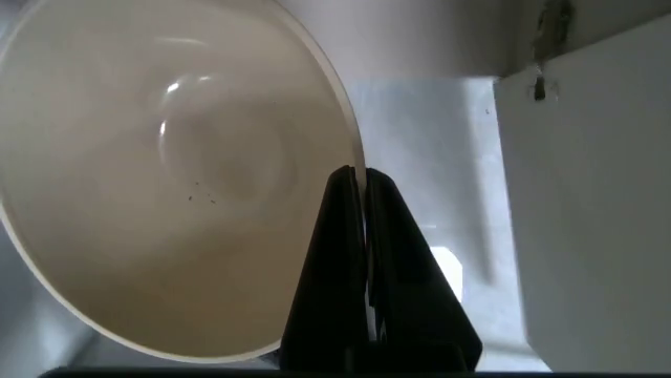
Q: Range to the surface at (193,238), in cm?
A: 17.9
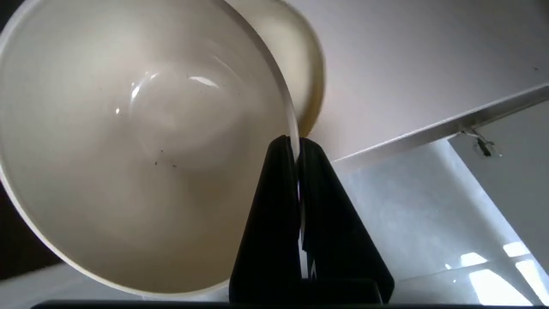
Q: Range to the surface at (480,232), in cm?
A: 55.4
